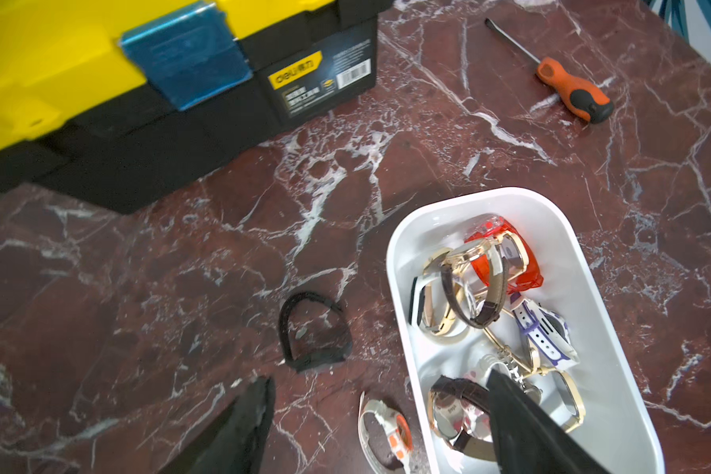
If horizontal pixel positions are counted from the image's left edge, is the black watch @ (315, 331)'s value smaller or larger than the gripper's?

Smaller

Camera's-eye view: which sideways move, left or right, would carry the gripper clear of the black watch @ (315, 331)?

Right

